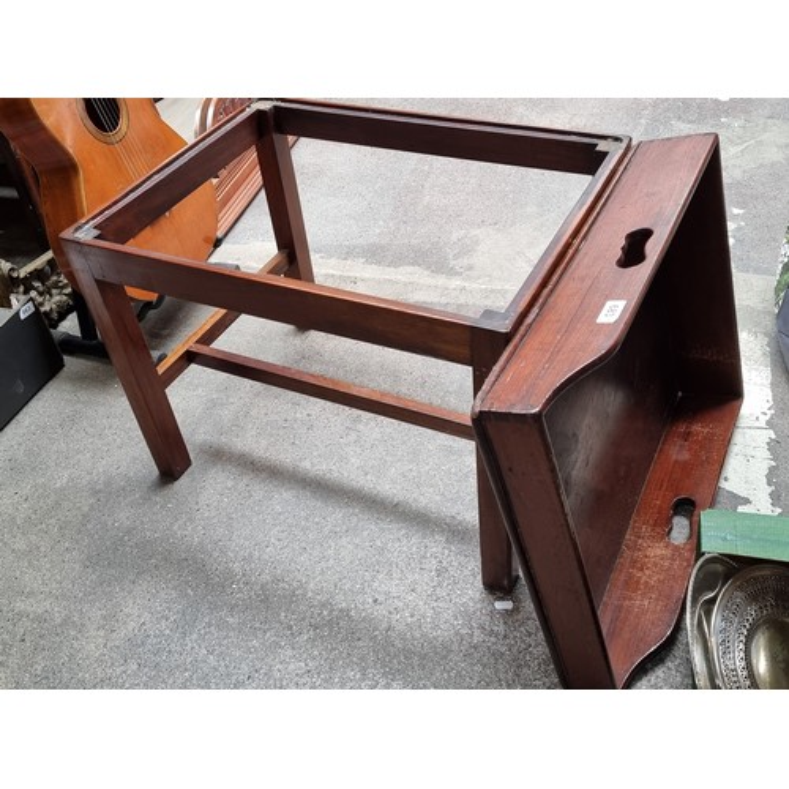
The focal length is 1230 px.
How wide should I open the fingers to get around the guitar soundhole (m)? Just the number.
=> 0.09
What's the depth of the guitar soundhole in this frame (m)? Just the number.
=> 2.03
